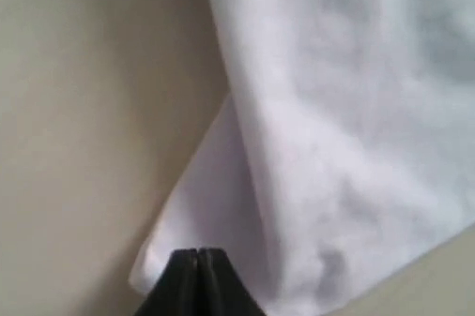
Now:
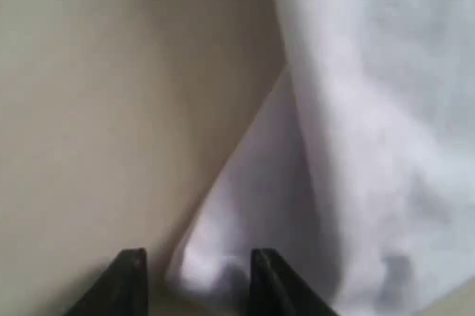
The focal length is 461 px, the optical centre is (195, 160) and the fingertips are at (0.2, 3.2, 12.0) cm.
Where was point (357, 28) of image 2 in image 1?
[289, 53]
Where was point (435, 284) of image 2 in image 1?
[366, 276]
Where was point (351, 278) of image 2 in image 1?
[291, 273]
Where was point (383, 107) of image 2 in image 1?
[315, 121]
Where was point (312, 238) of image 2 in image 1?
[258, 239]
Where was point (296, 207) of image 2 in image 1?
[244, 212]
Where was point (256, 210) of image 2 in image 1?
[209, 215]
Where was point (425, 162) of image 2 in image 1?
[354, 169]
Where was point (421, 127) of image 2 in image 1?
[350, 138]
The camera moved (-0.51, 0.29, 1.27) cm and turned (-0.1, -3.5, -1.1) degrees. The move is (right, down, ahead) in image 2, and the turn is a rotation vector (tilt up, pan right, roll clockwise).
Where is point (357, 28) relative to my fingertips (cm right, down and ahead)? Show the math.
In image 1: (289, 53)
Lens distortion: small
Corrected for the turn = (289, 53) rotated by (0.1, 3.5, 1.1) degrees = (321, 53)
Parallax in x = 321 - 357 = -36 px
Pixels from centre = 321 - 195 = 126 px
Depth = (focal length · move right - pixels from centre · move ahead) / parallax = (461 · (-0.51) - 126 · 1.27) / (-36) = (-235.11 - 160.02) / (-36) = -395.13 / (-36) = 11.0 cm
Right of the camera = (x - centre x) · depth / focal length = (357 - 195) · 11.0 / 461 = 3.9 cm
Down from the camera = (y - centre y) · depth / focal length = (28 - 160) · 11.0 / 461 = -3.1 cm
From the fingertips = (right, down, depth) - fingertips = (3.9, -3.1, 11.0) - (0.2, 3.2, 12.0) = (3.7, -6.3, -1.0) cm
Between the fingers? no
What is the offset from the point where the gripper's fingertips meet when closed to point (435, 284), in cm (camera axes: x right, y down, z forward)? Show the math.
In image 1: (366, 276)
Lens distortion: small
Corrected for the turn = (366, 276) rotated by (0.1, 3.5, 1.1) degrees = (396, 282)
Parallax in x = 396 - 435 = -39 px
Pixels from centre = 396 - 195 = 201 px
Depth = (focal length · move right - pixels from centre · move ahead) / parallax = (461 · (-0.51) - 201 · 1.27) / (-39) = (-235.11 - 255.27) / (-39) = -490.38 / (-39) = 12.6 cm
Right of the camera = (x - centre x) · depth / focal length = (435 - 195) · 12.6 / 461 = 6.6 cm
Down from the camera = (y - centre y) · depth / focal length = (284 - 160) · 12.6 / 461 = 3.4 cm
From the fingertips = (right, down, depth) - fingertips = (6.6, 3.4, 12.6) - (0.2, 3.2, 12.0) = (6.4, 0.2, 0.6) cm
Between the fingers? no
